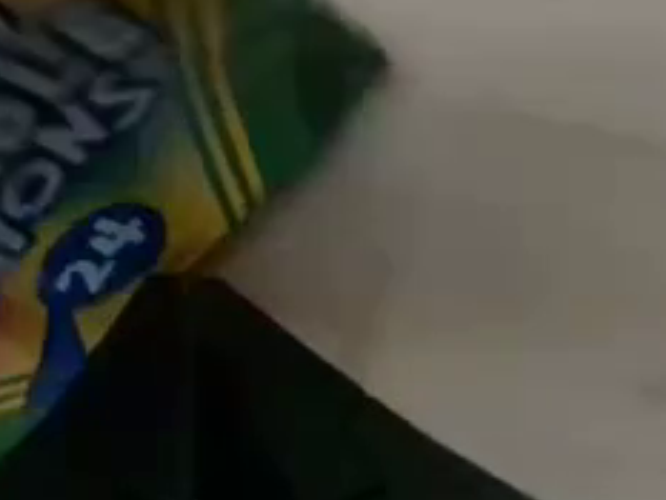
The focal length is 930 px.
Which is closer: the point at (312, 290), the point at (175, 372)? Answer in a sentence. Weighing the point at (312, 290) against the point at (175, 372) for camera distance, the nearer is the point at (175, 372).
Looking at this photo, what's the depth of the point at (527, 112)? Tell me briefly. The depth of the point at (527, 112) is 0.109 meters.
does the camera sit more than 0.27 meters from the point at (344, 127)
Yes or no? No
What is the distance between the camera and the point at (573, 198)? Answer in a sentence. Seen from the camera, the point at (573, 198) lies at a depth of 0.109 meters.
